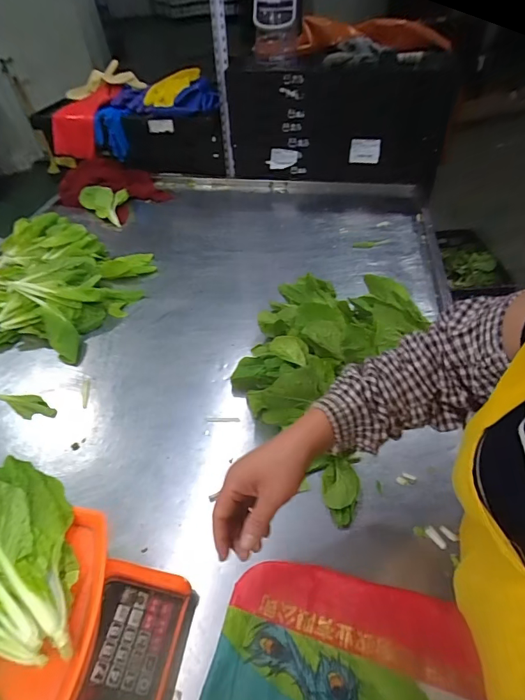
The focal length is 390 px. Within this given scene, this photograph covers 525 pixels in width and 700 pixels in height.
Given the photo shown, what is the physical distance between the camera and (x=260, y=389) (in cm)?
67.1

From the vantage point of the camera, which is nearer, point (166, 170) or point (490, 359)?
point (490, 359)

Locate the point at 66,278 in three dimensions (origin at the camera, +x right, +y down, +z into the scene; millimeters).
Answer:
(-425, -155, 857)

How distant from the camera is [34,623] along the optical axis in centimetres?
34.5

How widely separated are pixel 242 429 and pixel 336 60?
960 mm

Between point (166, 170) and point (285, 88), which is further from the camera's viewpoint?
point (166, 170)

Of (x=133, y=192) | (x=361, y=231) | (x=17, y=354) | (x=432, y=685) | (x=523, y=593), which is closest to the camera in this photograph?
(x=523, y=593)

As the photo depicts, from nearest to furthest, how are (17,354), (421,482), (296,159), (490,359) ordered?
(490,359) → (421,482) → (17,354) → (296,159)

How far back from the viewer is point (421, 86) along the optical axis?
0.99 meters

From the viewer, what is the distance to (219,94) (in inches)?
46.07

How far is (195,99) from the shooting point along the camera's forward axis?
3.881 feet

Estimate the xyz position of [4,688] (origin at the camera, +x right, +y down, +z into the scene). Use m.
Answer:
(-0.220, 0.288, 0.336)

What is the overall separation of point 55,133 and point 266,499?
1494 millimetres

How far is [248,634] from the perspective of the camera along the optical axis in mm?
453

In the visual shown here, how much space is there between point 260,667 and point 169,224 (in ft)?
3.31

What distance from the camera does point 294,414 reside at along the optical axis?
628 millimetres

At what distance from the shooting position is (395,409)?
0.41 m

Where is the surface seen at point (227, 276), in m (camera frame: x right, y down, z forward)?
(-0.084, -0.174, 0.941)

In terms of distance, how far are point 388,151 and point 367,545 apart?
38.29 inches

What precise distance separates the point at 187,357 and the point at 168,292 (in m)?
0.22

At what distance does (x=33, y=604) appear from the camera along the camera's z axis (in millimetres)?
354

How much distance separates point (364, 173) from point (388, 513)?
37.21 inches

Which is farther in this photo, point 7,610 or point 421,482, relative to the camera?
point 421,482
